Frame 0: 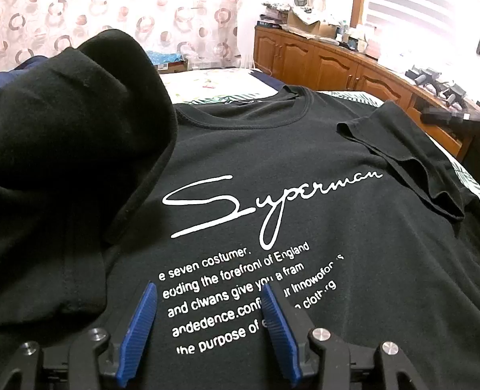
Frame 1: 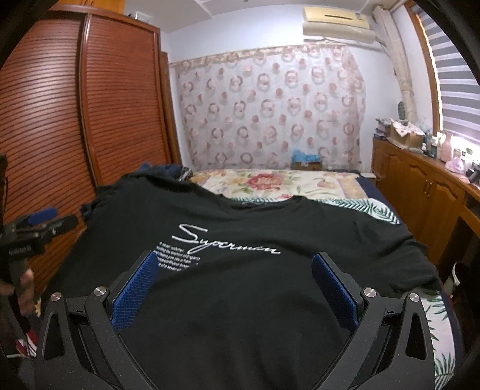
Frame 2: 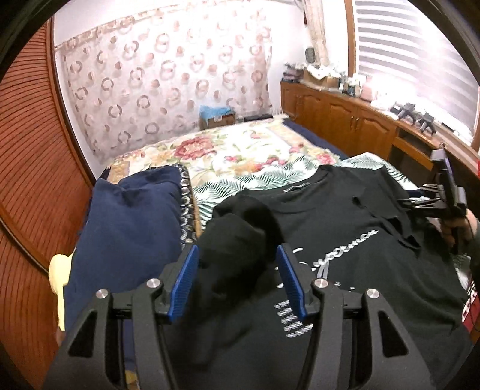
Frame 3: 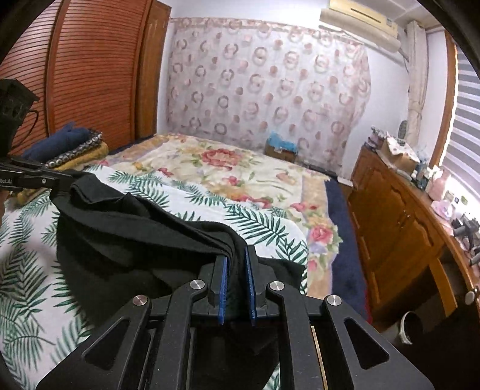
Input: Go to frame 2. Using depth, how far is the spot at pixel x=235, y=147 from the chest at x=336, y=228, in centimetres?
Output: 91.8 centimeters
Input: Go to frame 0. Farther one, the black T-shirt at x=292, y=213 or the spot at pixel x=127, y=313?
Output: the black T-shirt at x=292, y=213
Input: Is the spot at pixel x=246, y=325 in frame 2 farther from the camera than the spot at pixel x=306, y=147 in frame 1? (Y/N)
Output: N
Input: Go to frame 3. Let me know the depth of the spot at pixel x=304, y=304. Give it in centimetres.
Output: 6.1 centimeters
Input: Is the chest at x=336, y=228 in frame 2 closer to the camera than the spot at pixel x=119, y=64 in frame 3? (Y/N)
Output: Y
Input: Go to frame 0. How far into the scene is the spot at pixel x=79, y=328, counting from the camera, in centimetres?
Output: 8.5 centimeters
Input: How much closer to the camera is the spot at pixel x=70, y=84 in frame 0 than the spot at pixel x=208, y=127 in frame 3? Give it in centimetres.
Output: 197.0 centimeters
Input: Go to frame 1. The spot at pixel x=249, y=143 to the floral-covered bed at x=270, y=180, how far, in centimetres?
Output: 94.8 centimeters
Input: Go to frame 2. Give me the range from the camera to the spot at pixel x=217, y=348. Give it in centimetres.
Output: 12.8 centimeters
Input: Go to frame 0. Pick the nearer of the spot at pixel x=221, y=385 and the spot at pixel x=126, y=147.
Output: the spot at pixel x=221, y=385
